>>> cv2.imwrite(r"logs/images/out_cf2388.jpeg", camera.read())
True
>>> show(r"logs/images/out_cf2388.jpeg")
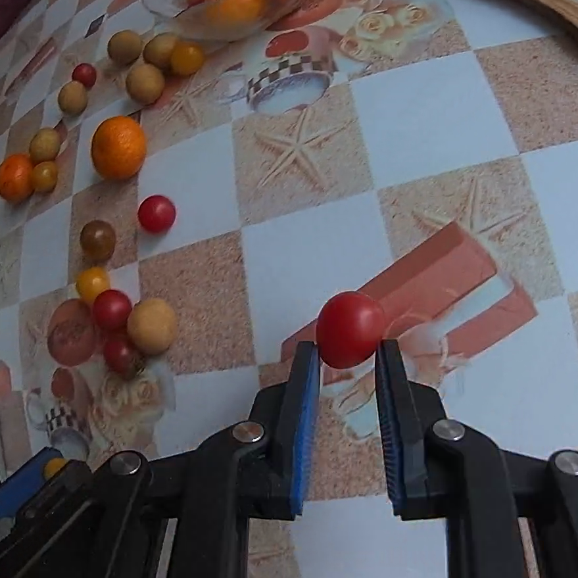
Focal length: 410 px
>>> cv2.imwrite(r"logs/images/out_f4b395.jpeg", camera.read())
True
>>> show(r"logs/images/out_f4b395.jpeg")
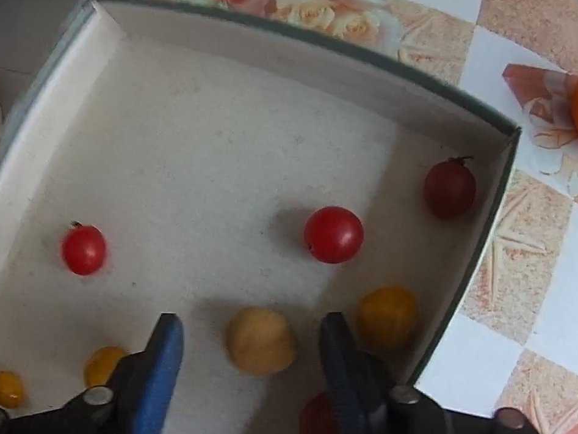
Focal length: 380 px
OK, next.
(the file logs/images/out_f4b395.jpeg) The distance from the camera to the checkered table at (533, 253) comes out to 11 cm.
